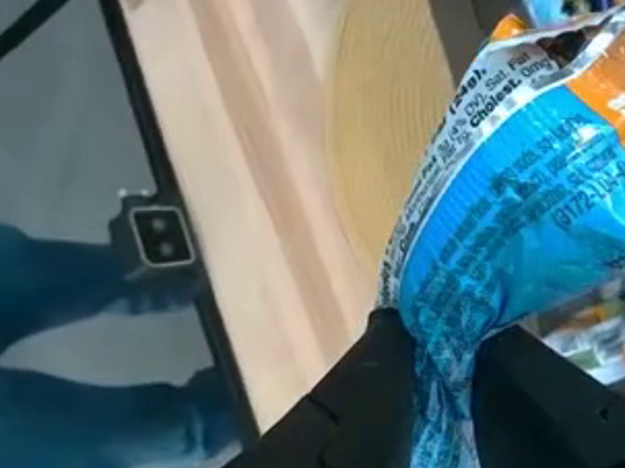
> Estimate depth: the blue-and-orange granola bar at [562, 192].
It's about 7.9 cm away.
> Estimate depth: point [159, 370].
It's about 161.5 cm away.
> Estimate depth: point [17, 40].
It's about 202.9 cm away.
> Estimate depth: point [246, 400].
It's about 48.1 cm away.
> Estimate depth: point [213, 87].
It's about 49.3 cm away.
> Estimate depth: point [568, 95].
It's about 7.7 cm away.
